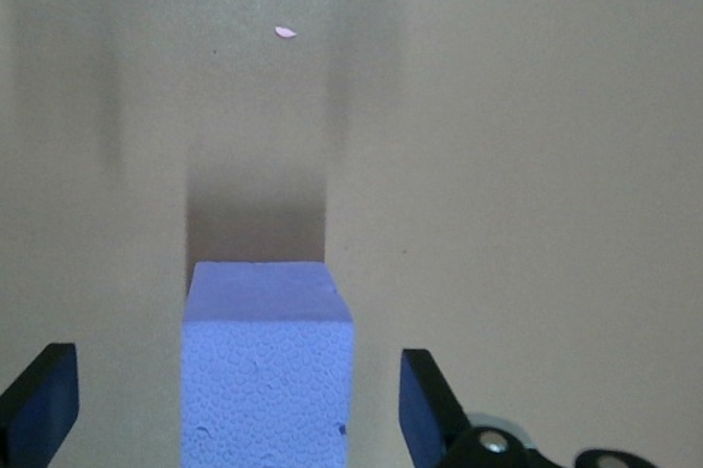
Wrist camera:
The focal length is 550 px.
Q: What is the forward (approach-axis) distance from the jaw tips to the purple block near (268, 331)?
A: Estimated 2.3 cm.
